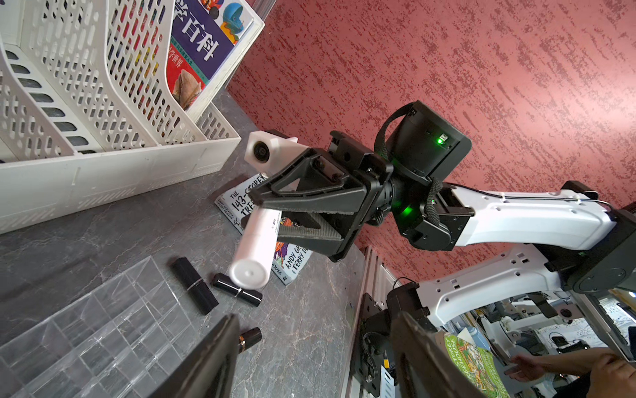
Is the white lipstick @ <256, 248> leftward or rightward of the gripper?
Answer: The answer is left.
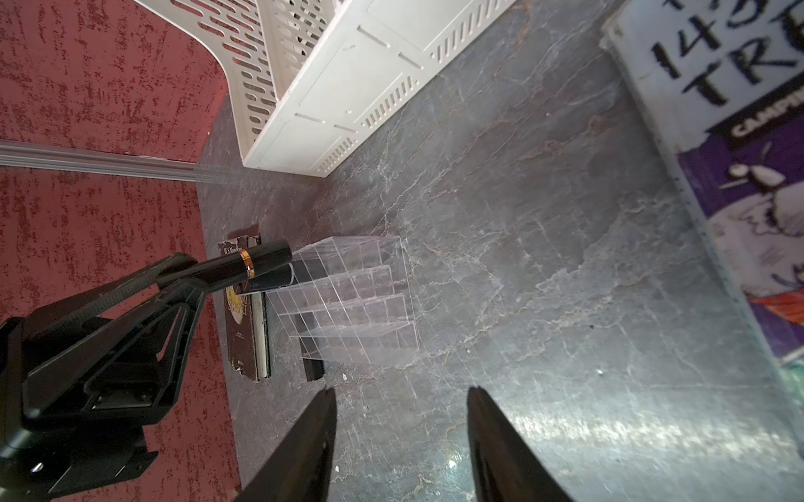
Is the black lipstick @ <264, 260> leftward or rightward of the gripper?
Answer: The answer is left.
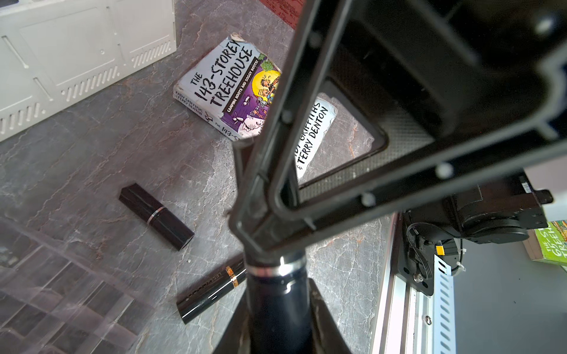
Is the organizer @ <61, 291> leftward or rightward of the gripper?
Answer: The answer is left.
